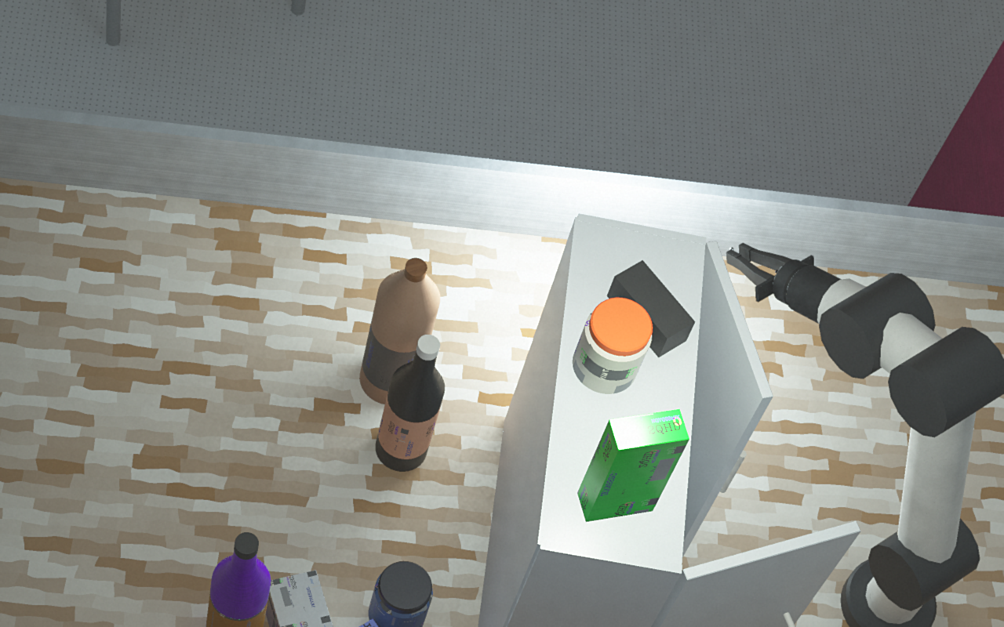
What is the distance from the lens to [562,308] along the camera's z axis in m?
2.63

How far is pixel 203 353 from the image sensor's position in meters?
3.12

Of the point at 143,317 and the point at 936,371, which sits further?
the point at 143,317

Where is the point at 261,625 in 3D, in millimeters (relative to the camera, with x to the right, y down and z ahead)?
(-318, 412, 2819)

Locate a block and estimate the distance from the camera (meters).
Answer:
[656,306], 2.577 meters

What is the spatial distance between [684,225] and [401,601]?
79.6 centimetres

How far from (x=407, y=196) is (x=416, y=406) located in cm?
44.7

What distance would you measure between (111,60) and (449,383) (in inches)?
54.14

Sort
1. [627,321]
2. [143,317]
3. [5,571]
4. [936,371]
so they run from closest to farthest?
[627,321], [936,371], [5,571], [143,317]

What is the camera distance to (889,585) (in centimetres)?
293.6

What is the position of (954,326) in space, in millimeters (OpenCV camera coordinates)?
(714, 20, 3361)

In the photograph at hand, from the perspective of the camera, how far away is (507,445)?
9.928 feet

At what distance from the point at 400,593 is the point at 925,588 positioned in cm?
70.7

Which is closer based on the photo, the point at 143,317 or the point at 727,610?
the point at 727,610

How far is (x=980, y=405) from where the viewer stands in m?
2.69

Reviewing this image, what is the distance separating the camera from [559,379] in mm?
2555

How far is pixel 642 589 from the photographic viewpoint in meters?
2.50

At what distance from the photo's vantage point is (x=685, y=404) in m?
2.57
